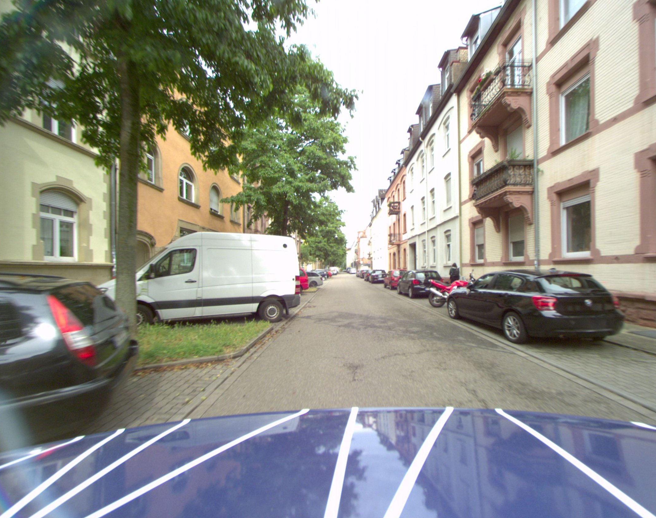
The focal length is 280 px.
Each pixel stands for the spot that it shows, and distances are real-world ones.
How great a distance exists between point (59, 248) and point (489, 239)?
51.4 feet

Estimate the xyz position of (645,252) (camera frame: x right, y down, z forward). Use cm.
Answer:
(684, -15, 537)

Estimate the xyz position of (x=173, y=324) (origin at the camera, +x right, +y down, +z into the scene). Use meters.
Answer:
(-3.81, 1.66, 7.40)

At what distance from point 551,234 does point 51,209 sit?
1511cm

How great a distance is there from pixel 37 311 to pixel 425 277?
13895 millimetres

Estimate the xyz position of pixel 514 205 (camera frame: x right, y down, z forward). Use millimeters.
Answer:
(6336, -1804, 8956)

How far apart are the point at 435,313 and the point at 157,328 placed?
26.6ft

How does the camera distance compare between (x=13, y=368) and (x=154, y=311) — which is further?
(x=154, y=311)

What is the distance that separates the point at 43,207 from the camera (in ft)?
29.4

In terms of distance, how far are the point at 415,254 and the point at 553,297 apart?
2237 centimetres

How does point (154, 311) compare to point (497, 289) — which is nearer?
point (497, 289)

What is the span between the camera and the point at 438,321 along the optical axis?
7984 millimetres

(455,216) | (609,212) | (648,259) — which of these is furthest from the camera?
(455,216)

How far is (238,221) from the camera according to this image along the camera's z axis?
2417 centimetres

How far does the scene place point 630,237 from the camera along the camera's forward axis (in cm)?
567

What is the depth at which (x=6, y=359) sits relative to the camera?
2134 millimetres

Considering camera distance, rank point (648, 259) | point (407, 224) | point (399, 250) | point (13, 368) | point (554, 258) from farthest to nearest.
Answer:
1. point (399, 250)
2. point (407, 224)
3. point (554, 258)
4. point (648, 259)
5. point (13, 368)

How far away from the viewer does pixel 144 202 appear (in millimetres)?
12910

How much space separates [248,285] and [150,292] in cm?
222

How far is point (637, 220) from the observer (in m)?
5.54

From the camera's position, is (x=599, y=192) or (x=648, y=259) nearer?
(x=648, y=259)

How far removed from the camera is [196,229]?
17164mm

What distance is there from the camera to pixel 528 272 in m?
9.14
